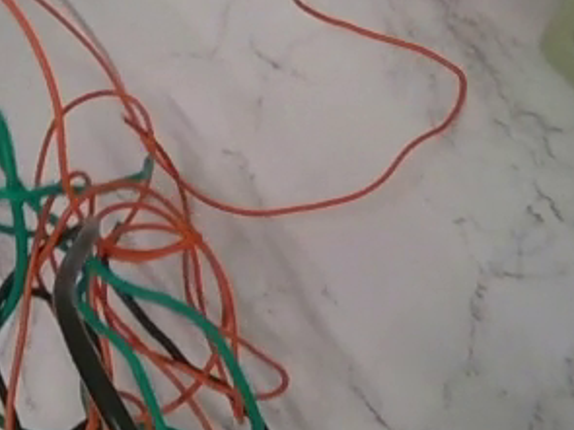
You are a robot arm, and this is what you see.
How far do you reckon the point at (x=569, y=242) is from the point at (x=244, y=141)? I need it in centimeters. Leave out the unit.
11.1
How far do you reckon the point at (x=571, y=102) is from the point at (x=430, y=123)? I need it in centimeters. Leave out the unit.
4.9
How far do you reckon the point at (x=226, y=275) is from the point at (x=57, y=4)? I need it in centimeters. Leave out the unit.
12.6
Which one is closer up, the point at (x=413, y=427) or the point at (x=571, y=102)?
point at (x=413, y=427)
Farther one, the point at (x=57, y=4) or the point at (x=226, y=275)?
point at (x=57, y=4)
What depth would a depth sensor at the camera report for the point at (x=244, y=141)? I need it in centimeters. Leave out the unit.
27.1
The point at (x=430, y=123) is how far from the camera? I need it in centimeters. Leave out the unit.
27.9
